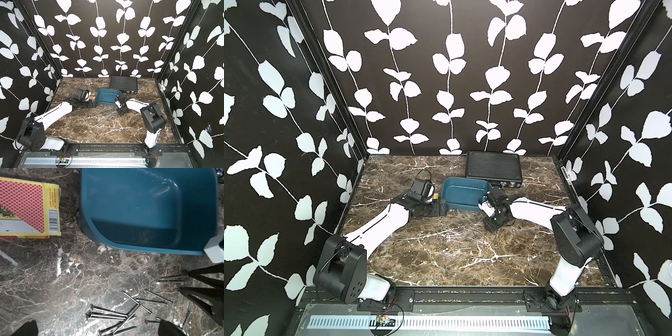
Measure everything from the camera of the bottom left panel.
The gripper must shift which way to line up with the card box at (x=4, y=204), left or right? The card box at (x=4, y=204)? left.
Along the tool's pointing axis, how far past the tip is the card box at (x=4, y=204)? 96 millimetres.
